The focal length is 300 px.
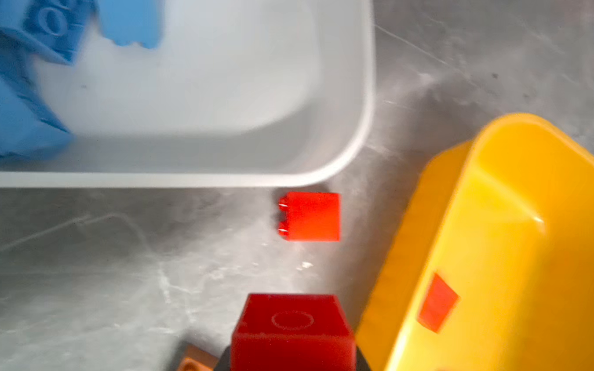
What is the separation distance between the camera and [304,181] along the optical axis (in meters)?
0.15

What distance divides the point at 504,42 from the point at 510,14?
0.03m

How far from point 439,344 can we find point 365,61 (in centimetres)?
20.5

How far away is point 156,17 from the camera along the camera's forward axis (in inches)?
7.22

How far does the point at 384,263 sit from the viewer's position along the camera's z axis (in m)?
0.23

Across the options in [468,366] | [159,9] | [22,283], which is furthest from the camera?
[468,366]

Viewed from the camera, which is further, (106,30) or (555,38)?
(555,38)

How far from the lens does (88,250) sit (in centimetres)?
18.0

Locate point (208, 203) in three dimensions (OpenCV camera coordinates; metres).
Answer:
(-0.060, 0.012, 0.199)

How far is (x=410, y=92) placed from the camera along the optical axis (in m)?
0.25

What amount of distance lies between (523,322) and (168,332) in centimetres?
28.0

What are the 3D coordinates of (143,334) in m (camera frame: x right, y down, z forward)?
(-0.096, 0.088, 0.182)

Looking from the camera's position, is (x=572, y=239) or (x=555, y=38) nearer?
(x=572, y=239)

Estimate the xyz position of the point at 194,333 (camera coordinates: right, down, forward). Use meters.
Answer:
(-0.067, 0.090, 0.189)

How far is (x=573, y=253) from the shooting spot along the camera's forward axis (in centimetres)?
24.2

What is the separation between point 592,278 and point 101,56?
0.38 m

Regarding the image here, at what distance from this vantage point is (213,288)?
0.637 ft

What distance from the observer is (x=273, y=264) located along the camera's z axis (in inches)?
8.09

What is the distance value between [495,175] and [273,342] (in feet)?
0.83

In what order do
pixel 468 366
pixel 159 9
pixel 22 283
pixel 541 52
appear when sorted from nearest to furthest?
pixel 22 283 < pixel 159 9 < pixel 468 366 < pixel 541 52

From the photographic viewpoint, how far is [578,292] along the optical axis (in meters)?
0.23

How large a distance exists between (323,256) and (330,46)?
14.1cm

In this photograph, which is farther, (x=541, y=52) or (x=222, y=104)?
(x=541, y=52)
